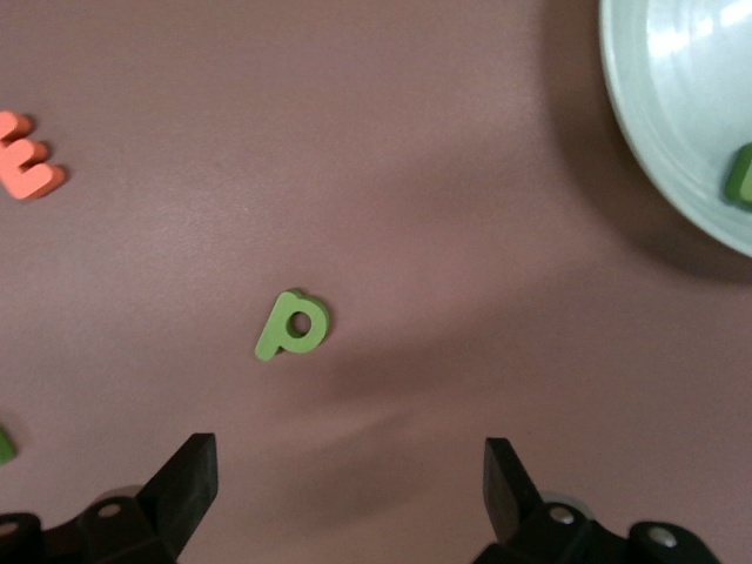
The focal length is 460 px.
Prompt: For alignment with the pale green plate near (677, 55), what lateral step should the arm take? Round it.
Response: 12 cm to the right

Prompt: What's the camera depth reading for the pale green plate? Round it.
Response: approx. 17 cm

Prompt: For the pale green plate, give the up-or-down offset from the gripper's boresight in the wrist image. Round it.
Response: 15 cm up

